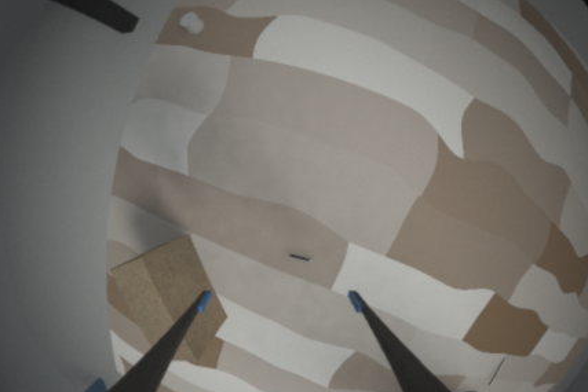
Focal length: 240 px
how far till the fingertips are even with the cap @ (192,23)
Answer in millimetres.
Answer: Approximately 55 millimetres
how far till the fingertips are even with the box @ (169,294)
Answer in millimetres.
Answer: Approximately 19 millimetres
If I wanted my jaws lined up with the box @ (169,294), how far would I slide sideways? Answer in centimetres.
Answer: Left: 8 centimetres
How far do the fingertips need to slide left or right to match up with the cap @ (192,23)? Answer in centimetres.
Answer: Left: 8 centimetres
